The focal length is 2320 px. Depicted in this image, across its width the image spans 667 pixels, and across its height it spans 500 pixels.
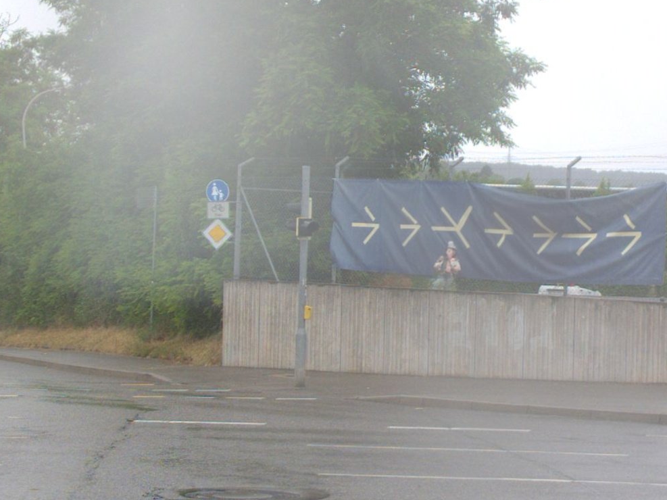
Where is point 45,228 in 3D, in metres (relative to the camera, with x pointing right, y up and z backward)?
(-8.33, 0.61, -67.10)

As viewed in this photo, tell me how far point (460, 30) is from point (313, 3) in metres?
3.23

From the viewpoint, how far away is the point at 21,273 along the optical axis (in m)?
70.1

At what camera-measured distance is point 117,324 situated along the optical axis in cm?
5840

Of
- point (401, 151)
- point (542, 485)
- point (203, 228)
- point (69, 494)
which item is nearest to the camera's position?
point (69, 494)

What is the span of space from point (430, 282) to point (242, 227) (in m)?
3.87

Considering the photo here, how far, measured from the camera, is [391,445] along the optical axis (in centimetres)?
2239

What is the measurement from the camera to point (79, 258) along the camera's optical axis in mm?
63545

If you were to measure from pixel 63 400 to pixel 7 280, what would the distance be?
140 feet

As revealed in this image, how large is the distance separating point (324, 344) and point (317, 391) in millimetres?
2017

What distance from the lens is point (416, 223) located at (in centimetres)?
3743

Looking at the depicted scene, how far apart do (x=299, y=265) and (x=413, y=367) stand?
18.1 feet

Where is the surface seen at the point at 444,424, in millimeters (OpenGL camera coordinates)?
(1231, -1925, -25662)

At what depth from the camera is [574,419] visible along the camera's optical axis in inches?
1054

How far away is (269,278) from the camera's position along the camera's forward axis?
130 ft

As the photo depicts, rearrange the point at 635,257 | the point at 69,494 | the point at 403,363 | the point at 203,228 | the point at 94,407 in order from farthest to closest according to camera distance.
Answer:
the point at 203,228 > the point at 403,363 > the point at 635,257 > the point at 94,407 > the point at 69,494

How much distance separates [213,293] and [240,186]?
5269mm

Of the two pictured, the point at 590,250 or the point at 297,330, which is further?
the point at 297,330

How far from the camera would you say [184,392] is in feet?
106

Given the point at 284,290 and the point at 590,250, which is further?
the point at 284,290

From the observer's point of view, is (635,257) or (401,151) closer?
(635,257)

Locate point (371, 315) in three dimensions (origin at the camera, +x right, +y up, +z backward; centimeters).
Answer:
(63, -107, -3797)

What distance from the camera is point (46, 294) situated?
6638cm
